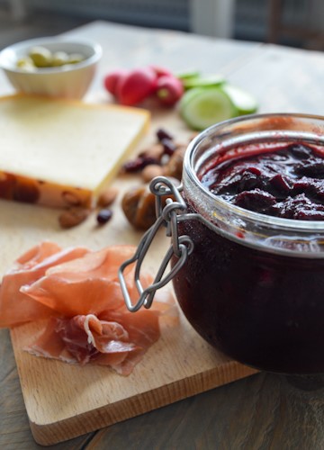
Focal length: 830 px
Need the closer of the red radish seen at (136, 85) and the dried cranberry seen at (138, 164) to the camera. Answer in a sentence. Between the dried cranberry seen at (138, 164) and the red radish seen at (136, 85), the nearer to the camera turns out to be the dried cranberry.
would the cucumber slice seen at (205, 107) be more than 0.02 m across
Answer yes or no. yes
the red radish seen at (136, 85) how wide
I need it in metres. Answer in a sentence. The red radish seen at (136, 85) is approximately 0.022 m in width.
